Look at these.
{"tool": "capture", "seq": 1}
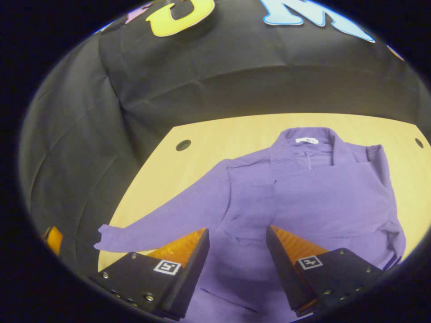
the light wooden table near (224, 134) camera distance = 41.5 cm
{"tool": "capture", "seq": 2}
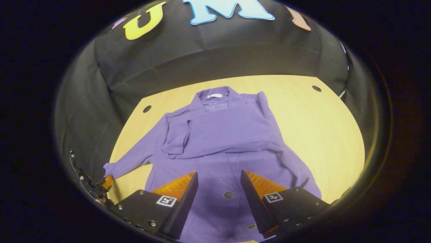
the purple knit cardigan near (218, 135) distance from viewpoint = 25.7 cm
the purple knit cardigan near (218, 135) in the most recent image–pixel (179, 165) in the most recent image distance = 12.8 cm
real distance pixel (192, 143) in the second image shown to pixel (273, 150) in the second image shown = 19.6 cm
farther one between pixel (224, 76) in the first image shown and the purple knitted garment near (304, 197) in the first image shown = Pixel (224, 76) in the first image shown
